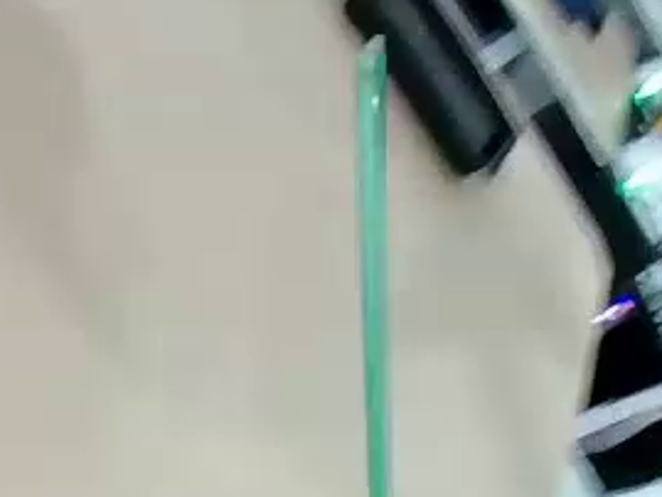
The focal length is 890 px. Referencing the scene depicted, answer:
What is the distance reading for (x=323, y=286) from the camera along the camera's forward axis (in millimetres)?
486

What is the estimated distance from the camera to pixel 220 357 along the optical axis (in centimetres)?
39.2

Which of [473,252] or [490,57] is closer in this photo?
[473,252]

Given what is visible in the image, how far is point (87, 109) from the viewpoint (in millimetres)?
398

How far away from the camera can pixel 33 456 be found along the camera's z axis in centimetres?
29.2

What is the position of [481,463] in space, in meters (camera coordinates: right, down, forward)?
(0.093, 0.133, 0.538)

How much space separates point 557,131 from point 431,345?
159.0 cm

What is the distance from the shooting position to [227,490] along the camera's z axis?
0.36m

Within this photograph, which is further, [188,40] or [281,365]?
[188,40]

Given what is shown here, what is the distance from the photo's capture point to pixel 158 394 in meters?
0.35

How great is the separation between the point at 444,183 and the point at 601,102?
4.293 ft

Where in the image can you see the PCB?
(375, 394)

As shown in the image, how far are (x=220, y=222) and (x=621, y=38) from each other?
2252 millimetres

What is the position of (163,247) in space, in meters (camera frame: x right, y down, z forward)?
(-0.075, -0.002, 0.396)

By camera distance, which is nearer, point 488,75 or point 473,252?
point 473,252

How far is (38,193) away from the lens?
13.83 inches

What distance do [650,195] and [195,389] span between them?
165.5 centimetres

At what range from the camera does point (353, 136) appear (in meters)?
0.59
